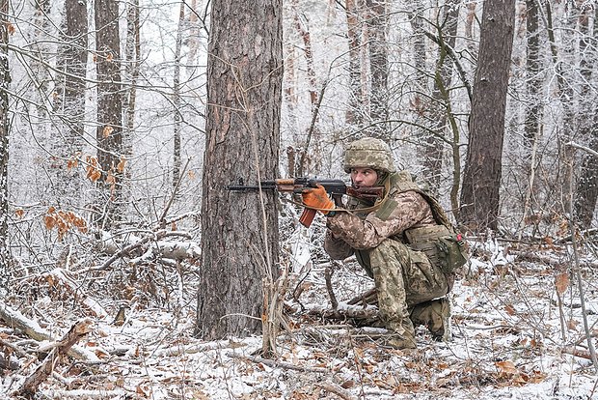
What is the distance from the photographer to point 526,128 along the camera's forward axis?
13.5m

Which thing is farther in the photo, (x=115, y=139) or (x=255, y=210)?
(x=115, y=139)

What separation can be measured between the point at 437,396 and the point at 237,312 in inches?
57.2

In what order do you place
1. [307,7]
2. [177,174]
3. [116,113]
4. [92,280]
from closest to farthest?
[92,280]
[116,113]
[177,174]
[307,7]

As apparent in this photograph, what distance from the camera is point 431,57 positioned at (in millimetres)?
14969

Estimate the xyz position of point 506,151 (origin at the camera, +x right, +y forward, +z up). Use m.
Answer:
(3.90, 13.05, 0.91)

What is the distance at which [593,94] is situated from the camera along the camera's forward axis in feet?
41.1

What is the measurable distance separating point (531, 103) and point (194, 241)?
7.27 m

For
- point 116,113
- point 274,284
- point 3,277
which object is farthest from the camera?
point 116,113

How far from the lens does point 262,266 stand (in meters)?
4.46

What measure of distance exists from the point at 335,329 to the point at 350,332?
0.62 ft

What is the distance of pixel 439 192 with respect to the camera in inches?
494

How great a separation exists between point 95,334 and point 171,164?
42.5ft

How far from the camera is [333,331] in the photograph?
4.79 meters

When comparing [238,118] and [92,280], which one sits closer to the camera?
[238,118]

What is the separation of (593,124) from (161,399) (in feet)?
33.9

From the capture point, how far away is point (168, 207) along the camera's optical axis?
6250 millimetres

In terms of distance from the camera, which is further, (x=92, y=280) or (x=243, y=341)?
(x=92, y=280)

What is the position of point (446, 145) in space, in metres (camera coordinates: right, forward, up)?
(2.89, 13.66, 1.07)

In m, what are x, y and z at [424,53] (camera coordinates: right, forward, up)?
(2.38, 13.16, 2.77)

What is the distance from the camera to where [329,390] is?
10.8ft

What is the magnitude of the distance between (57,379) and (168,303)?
91.5 inches

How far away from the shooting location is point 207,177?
4.51m
